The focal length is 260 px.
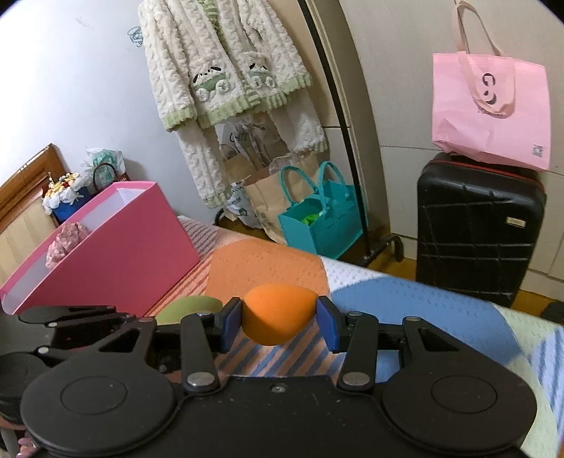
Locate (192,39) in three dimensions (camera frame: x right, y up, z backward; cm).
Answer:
(-27.4, 66.1, -61.9)

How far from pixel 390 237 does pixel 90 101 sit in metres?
1.55

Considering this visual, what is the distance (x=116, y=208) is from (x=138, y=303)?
216mm

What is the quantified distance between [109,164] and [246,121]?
69.9 centimetres

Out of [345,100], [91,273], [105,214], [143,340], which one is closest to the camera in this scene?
[143,340]

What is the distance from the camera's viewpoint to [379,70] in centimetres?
60.4

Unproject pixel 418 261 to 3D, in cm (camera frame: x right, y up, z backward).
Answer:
(40.7, -4.9, -68.4)

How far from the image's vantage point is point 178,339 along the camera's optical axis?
3.54 inches

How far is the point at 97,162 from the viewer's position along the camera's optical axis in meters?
0.98

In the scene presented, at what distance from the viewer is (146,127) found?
1.16 meters

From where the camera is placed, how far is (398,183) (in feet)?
2.71

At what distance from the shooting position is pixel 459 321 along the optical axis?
0.14 metres

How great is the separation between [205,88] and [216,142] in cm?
23.2

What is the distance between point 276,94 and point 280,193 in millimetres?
375

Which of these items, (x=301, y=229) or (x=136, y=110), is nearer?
(x=301, y=229)

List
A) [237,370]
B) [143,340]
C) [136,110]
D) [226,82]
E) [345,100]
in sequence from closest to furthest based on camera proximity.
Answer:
[143,340] → [237,370] → [226,82] → [345,100] → [136,110]

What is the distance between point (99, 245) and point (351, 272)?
0.761 feet

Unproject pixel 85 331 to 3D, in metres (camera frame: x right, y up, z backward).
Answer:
(-0.137, -0.062, -0.143)

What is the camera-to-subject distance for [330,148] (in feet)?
3.55

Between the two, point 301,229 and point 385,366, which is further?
point 301,229

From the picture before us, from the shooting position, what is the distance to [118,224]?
219 mm

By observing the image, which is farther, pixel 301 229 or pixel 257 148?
pixel 257 148

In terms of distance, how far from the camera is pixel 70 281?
0.18m
